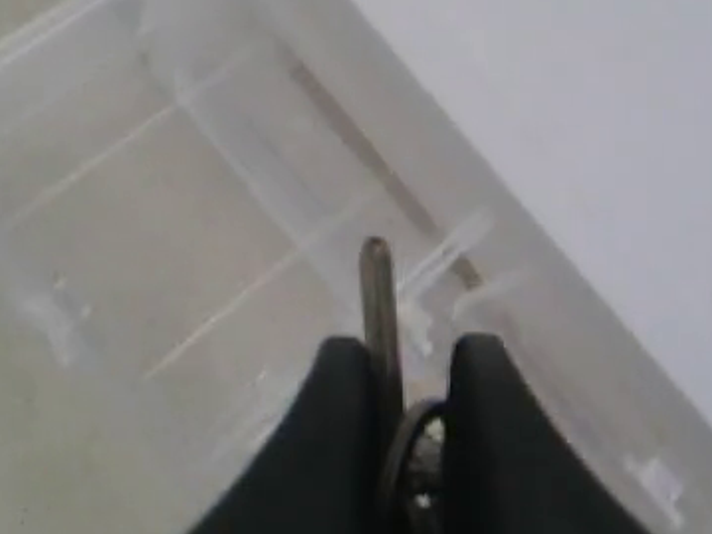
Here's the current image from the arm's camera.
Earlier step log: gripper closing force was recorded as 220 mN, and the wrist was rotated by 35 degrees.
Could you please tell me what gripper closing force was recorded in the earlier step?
220 mN
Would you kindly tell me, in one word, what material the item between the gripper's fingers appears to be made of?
Metal
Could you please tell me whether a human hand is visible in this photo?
No, none is visible.
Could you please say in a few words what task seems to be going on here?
Handling a thin metal utensil near a clear container
How far away from the viewer does the spot at (88,161) sit?
48.2 cm
